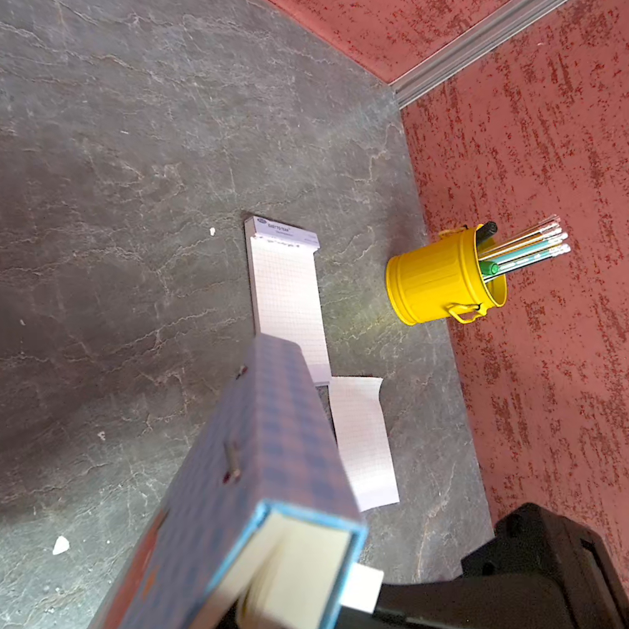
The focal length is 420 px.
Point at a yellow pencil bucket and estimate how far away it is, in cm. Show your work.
Location: (435, 277)
Opposite edges: (394, 308), (479, 267)
Size in the image = sqrt((479 - 394)^2 + (308 - 267)^2) = 94 px
Actual size ≈ 11.1 cm
Depth = focal length * actual size / size in the image = 420 * 11.1 / 94 = 49.6 cm
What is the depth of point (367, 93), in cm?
63.7
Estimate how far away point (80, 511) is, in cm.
24.7
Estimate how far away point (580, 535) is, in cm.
14.3
